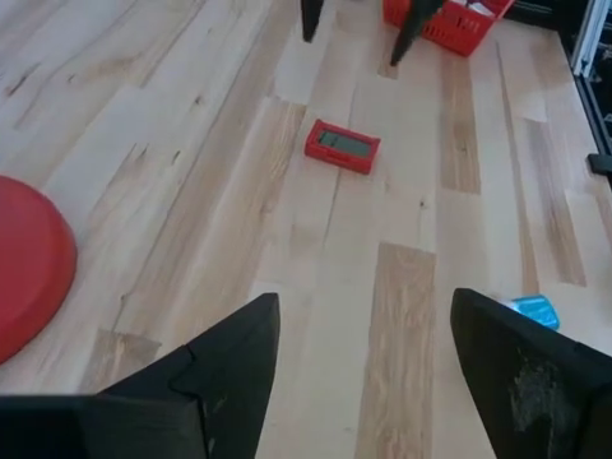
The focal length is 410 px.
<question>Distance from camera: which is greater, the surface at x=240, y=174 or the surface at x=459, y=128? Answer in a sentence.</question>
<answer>Seen from the camera, of the surface at x=240, y=174 and the surface at x=459, y=128 the further one is the surface at x=459, y=128.</answer>
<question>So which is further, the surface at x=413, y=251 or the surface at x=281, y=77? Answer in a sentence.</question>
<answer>Of the surface at x=413, y=251 and the surface at x=281, y=77, the one farther from the camera is the surface at x=281, y=77.</answer>
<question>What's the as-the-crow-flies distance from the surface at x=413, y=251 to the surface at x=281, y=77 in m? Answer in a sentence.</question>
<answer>The Euclidean distance from the surface at x=413, y=251 to the surface at x=281, y=77 measures 0.239 m.</answer>
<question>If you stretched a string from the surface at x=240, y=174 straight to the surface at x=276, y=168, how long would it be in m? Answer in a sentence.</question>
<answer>Measured in 3D, the distance from the surface at x=240, y=174 to the surface at x=276, y=168 is 0.031 m.</answer>
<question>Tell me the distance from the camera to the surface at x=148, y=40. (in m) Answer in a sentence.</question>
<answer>In camera coordinates, the surface at x=148, y=40 has a depth of 0.451 m.</answer>
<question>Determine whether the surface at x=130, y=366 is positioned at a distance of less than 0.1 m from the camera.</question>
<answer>No.</answer>
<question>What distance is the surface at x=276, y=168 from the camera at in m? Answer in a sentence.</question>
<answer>The estimated depth of the surface at x=276, y=168 from the camera is 0.362 m.</answer>
